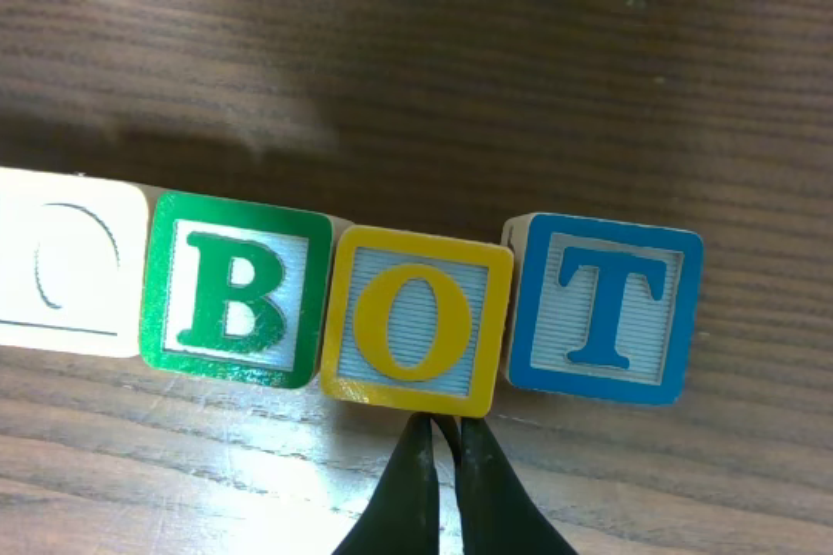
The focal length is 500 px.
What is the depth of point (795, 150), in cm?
11.2
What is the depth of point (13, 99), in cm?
11.0
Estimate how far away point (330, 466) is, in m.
0.12
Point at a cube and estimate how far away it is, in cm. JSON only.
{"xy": [415, 321], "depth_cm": 8.4}
